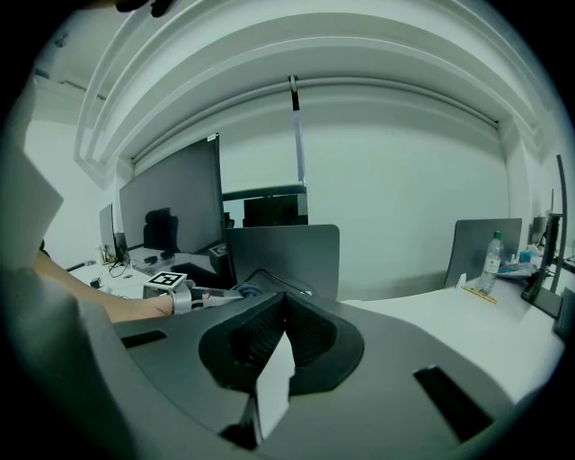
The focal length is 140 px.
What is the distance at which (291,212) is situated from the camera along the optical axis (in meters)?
0.678

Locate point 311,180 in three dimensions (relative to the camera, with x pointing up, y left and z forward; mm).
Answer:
(225, -116, 610)

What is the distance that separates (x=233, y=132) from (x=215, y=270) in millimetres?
768

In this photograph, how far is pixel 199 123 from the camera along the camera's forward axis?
2.319ft

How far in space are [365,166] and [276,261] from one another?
571mm

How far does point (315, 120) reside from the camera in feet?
1.853

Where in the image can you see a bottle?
(491, 261)

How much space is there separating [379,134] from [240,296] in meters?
0.841

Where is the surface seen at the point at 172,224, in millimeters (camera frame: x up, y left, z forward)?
(10, 287, 286)

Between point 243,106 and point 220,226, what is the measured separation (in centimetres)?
82.3

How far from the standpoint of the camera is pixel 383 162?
20.59 inches

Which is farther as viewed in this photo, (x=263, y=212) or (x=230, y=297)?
(x=263, y=212)

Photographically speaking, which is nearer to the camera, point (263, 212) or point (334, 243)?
point (334, 243)

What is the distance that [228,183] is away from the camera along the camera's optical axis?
0.703 m

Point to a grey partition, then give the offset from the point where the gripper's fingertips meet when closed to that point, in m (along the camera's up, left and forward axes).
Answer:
(282, 255), offset (-0.024, 0.004, 0.268)

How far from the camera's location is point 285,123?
59.9 centimetres

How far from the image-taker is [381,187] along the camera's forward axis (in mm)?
541

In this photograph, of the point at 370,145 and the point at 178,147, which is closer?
the point at 370,145

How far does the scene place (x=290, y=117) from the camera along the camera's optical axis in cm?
58.9
